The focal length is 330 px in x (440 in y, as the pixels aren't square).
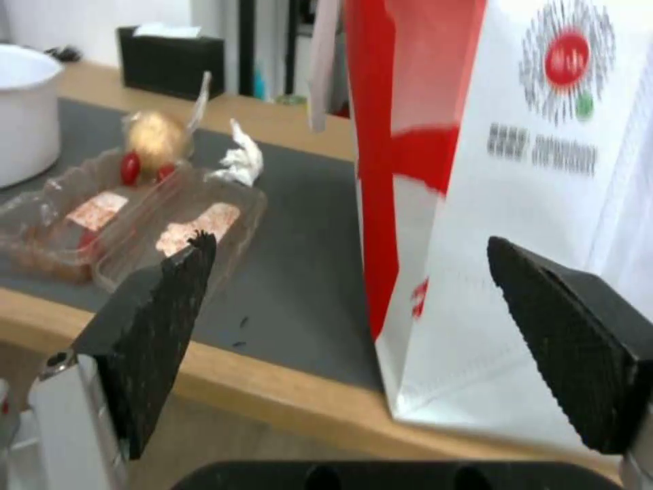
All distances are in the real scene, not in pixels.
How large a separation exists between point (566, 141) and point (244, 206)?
35.3 centimetres

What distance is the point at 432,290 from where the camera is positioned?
216mm

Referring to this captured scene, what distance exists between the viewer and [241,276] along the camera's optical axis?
34.2 cm

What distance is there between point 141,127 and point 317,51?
1.068 ft

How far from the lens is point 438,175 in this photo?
0.645ft

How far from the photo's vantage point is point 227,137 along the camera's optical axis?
62.2 centimetres

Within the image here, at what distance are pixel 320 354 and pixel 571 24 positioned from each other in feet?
0.768

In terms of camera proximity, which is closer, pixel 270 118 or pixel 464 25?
pixel 464 25

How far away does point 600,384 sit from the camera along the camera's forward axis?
0.075m

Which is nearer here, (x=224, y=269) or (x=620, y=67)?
(x=620, y=67)

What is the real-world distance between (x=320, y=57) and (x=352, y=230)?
0.665ft

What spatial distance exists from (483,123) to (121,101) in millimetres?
770

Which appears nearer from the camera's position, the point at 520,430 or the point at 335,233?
the point at 520,430

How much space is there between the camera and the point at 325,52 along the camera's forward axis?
26.3 centimetres

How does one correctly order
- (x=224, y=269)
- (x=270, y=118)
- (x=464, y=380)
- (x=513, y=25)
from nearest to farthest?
(x=513, y=25) < (x=464, y=380) < (x=224, y=269) < (x=270, y=118)

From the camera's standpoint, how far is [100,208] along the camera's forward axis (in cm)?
38.5

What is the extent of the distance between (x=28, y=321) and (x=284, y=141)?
0.450 m

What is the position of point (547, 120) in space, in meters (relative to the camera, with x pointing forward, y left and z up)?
(0.179, -0.121, 0.050)

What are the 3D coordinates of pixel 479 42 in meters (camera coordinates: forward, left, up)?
(0.172, -0.080, 0.079)

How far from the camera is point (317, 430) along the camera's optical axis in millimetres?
253

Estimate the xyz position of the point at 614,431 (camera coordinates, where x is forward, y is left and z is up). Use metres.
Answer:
(0.073, -0.064, -0.032)

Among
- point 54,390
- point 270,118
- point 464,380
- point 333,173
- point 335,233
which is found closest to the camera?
point 54,390

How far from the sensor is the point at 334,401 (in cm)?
25.4
